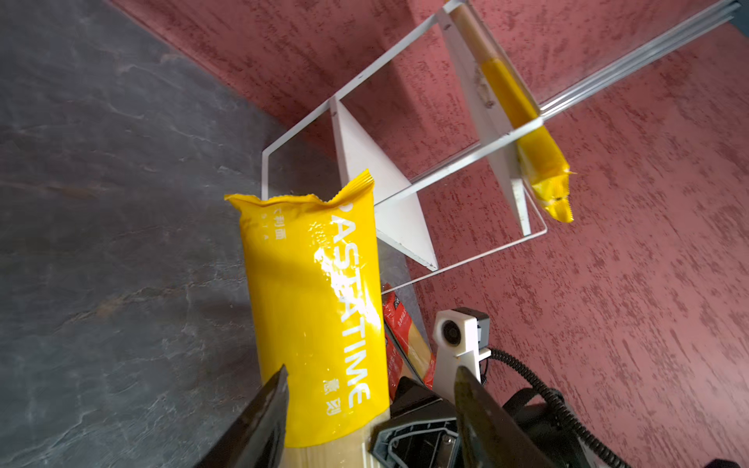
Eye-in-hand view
Prompt: Please tell me the depth of the long yellow pasta pack at (308, 239) as seen from the camera. (in mm)
Response: ~153mm.

Prompt: Estimate how far the long yellow pasta pack at (308, 239) sits to the left or right of the gripper tips. (in mm)
Response: Left: 35mm.

Prompt: Which way, up or down in its own camera frame, should the end effector shift to point directly at the long yellow pasta pack at (308, 239)?
Response: Up.

